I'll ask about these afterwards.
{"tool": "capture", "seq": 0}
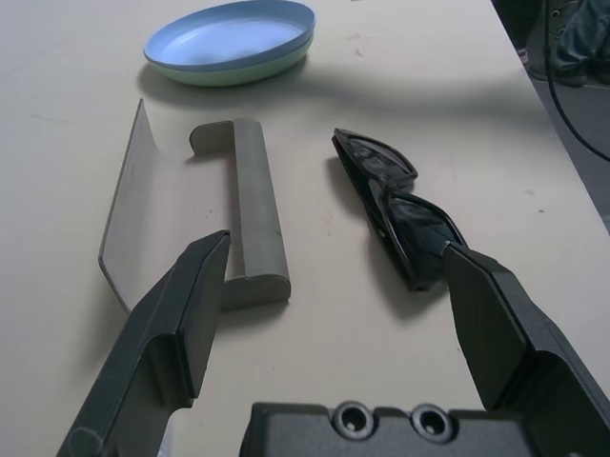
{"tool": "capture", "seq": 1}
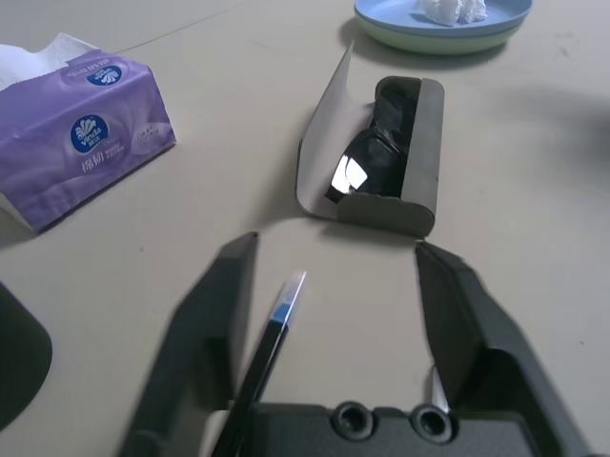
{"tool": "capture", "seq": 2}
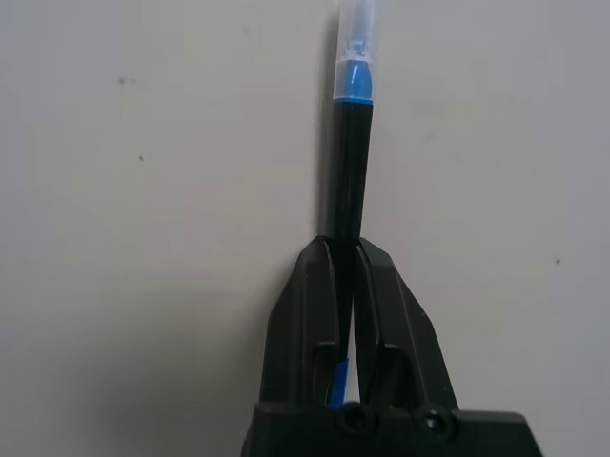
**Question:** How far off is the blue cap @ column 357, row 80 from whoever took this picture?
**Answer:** roughly 4 inches

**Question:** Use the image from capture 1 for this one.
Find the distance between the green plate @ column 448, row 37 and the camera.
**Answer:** roughly 15 inches

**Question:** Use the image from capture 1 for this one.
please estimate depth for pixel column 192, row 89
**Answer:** roughly 14 inches

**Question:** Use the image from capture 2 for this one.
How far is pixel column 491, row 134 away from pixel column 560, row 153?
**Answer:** roughly 1 inch

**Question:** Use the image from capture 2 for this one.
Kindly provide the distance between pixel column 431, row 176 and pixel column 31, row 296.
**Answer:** roughly 6 inches

